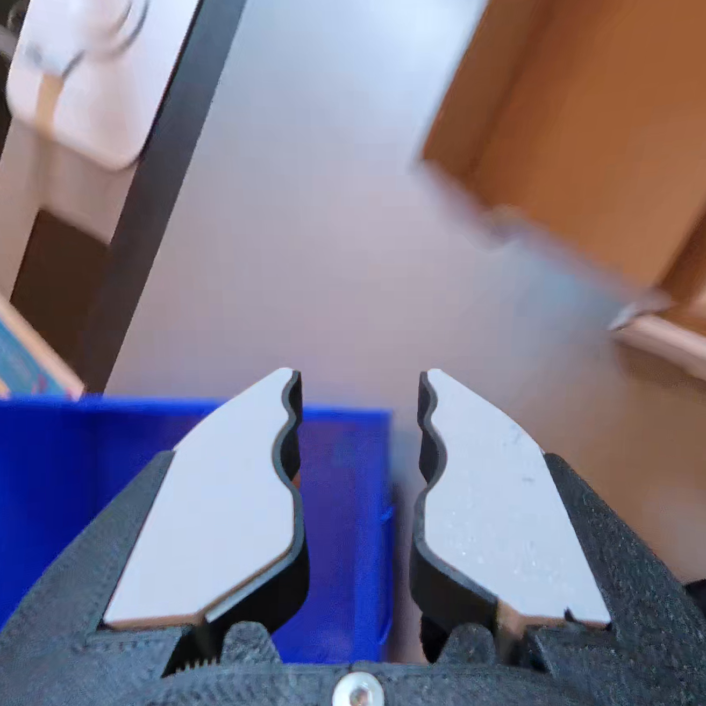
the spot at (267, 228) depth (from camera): 33 cm
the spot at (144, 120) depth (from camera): 37 cm
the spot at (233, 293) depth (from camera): 34 cm
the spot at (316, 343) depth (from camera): 32 cm
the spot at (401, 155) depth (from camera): 30 cm
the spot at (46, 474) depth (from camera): 35 cm
